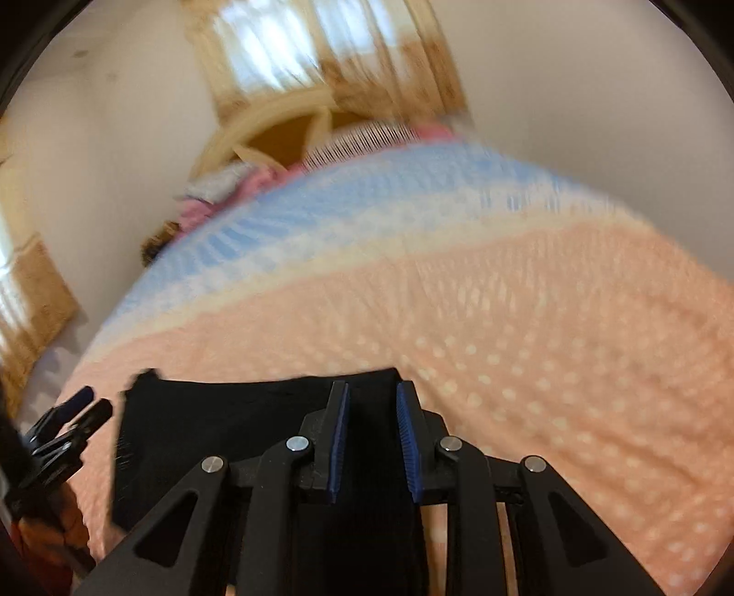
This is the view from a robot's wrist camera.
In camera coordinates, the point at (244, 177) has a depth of 47.2 inches.
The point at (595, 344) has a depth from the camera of 6.3 inches.
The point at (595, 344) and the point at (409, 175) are 25.1 inches apart.
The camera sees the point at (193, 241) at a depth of 38.8 inches.
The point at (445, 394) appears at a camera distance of 6.9 inches.
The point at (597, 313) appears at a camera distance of 7.1 inches.
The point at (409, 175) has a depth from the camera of 26.2 inches.
